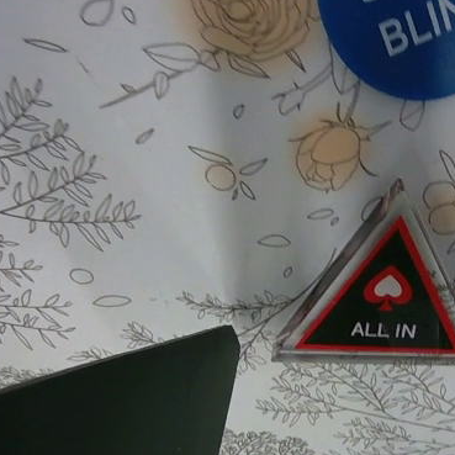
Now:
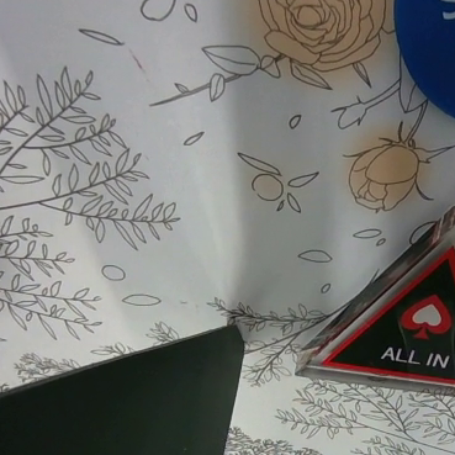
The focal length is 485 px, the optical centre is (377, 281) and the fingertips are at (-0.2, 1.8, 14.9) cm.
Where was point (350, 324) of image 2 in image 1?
[315, 304]
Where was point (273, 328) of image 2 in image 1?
[242, 317]
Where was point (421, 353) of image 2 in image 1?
[388, 325]
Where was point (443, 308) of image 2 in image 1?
[402, 278]
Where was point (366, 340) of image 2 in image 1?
[334, 319]
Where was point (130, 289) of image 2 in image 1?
[99, 291]
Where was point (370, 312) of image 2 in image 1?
[333, 290]
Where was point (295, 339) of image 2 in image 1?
[265, 326]
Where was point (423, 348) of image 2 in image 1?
[389, 320]
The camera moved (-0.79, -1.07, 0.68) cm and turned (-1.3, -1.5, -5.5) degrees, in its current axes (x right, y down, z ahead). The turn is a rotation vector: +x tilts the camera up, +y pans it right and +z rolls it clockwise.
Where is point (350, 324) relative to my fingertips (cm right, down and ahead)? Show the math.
Match in image 1: (315, 304)
Lens distortion: small
Without the rotation = (315, 304) rotated by (1.3, 1.5, 5.5) degrees = (327, 288)
Parallax in y = 288 - 324 = -36 px
Pixels from centre = 288 - 281 = 7 px
Depth = (focal length * move down - pixels from centre * move ahead) / parallax = (485 * (-1.07) - 7 * 0.68) / (-36) = (-518.95 - 4.76) / (-36) = -523.71 / (-36) = 14.5 cm
Right of the camera = (x - centre x) * depth / focal length = (350 - 377) * 14.5 / 485 = -0.8 cm
Down from the camera = (y - centre y) * depth / focal length = (324 - 281) * 14.5 / 485 = 1.3 cm
Offset = (right, down, depth) - fingertips = (-0.8, 1.3, 14.5) - (-0.2, 1.8, 14.9) = (-0.6, -0.5, -0.4) cm
Between the fingers? yes
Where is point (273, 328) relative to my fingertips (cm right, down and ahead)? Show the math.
Match in image 1: (242, 317)
Lens distortion: small
Without the rotation = (242, 317) rotated by (1.3, 1.5, 5.5) degrees = (253, 293)
Parallax in y = 293 - 328 = -35 px
Pixels from centre = 293 - 281 = 12 px
Depth = (focal length * move down - pixels from centre * move ahead) / parallax = (485 * (-1.07) - 12 * 0.68) / (-35) = (-518.95 - 8.16) / (-35) = -527.11 / (-35) = 15.1 cm
Right of the camera = (x - centre x) * depth / focal length = (273 - 377) * 15.1 / 485 = -3.2 cm
Down from the camera = (y - centre y) * depth / focal length = (328 - 281) * 15.1 / 485 = 1.5 cm
Offset = (right, down, depth) - fingertips = (-3.2, 1.5, 15.1) - (-0.2, 1.8, 14.9) = (-3.0, -0.3, 0.2) cm
Between the fingers? maybe
